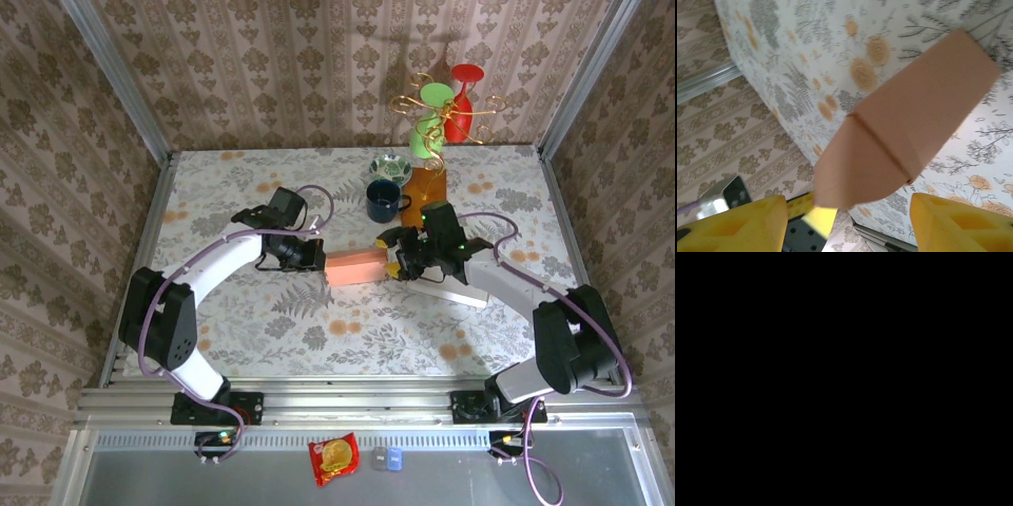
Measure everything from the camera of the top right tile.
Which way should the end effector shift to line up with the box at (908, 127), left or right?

right

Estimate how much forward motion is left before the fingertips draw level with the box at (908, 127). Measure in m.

0.013

